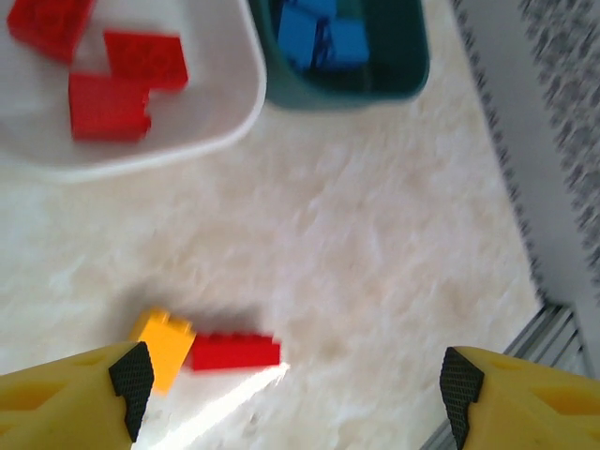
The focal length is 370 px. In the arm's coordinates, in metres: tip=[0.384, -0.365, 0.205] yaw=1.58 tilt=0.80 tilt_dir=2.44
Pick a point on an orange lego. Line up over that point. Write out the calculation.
Orange lego: at (167, 335)
Spot straight below the gripper: (149, 307)
Error right in the image ≈ 0.008 m
Error up in the image ≈ -0.016 m
Image right, in the arm's axes = (cos(yaw), sin(yaw)) = (cos(1.58), sin(1.58)) = (-0.009, 1.000)
Image up, in the arm's axes = (-sin(yaw), cos(yaw)) = (-1.000, -0.009)
Move = error right · image right + error up · image up = 0.008 · (-0.009, 1.000) + (-0.016) · (-1.000, -0.009) = (0.016, 0.008) m
New position = tip + move = (0.384, -0.365) + (0.016, 0.008) = (0.400, -0.357) m
Distance to move = √(0.016² + 0.008²) = 0.018 m
Already lined up (within 0.02 m)? 0.018 < 0.02, so yes
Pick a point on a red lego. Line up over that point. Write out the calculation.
Red lego: at (148, 58)
Spot straight below the gripper: (149, 307)
Error right in the image ≈ -0.012 m
Error up in the image ≈ 0.158 m
Image right, in the arm's axes = (cos(yaw), sin(yaw)) = (cos(1.58), sin(1.58)) = (-0.009, 1.000)
Image up, in the arm's axes = (-sin(yaw), cos(yaw)) = (-1.000, -0.009)
Move = error right · image right + error up · image up = -0.012 · (-0.009, 1.000) + 0.158 · (-1.000, -0.009) = (-0.158, -0.013) m
New position = tip + move = (0.384, -0.365) + (-0.158, -0.013) = (0.226, -0.378) m
Distance to move = √((-0.158)² + (-0.013)²) = 0.159 m
Already lined up (within 0.02 m)? 0.159 ≥ 0.02, so no
